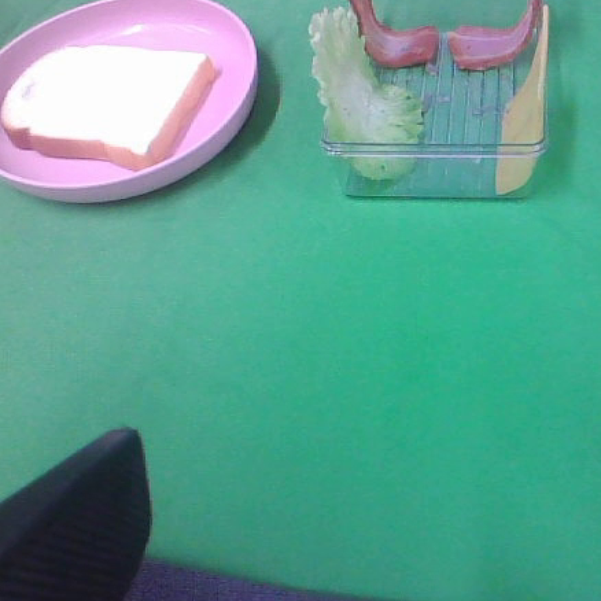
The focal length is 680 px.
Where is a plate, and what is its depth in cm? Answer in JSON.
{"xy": [155, 21], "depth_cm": 54.3}
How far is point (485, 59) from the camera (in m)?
0.49
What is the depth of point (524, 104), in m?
0.42
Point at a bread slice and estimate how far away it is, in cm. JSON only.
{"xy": [113, 103], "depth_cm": 46.6}
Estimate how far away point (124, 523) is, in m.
0.11
